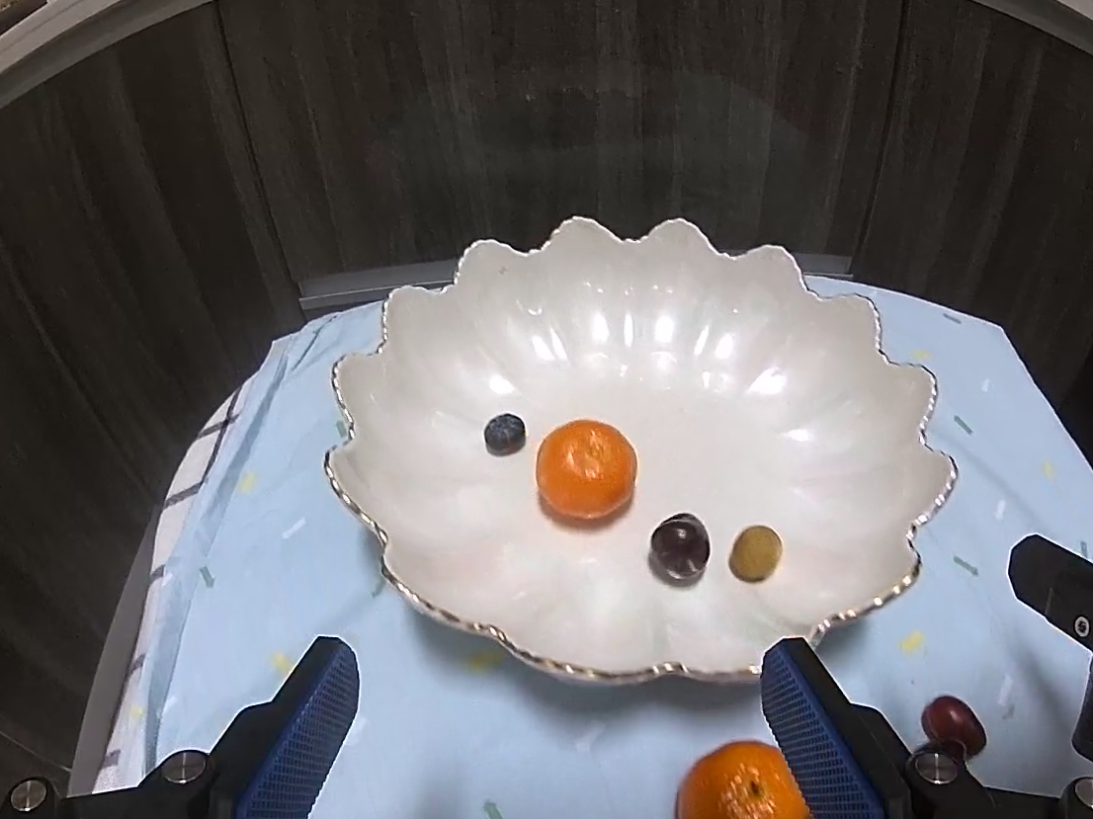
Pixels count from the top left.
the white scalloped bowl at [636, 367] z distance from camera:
35 cm
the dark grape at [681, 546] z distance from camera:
25 cm
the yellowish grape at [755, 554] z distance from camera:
25 cm
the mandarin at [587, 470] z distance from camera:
26 cm
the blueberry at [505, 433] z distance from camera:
31 cm
